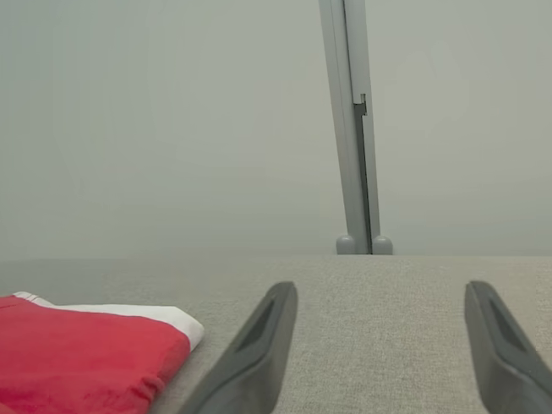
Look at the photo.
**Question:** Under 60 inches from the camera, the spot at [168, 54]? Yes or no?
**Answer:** Yes.

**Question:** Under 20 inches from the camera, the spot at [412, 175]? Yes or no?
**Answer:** No.

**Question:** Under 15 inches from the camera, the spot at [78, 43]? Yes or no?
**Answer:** No.

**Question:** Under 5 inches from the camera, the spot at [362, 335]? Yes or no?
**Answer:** No.

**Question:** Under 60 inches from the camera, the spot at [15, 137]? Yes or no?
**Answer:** Yes.

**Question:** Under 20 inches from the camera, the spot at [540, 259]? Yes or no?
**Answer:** Yes.

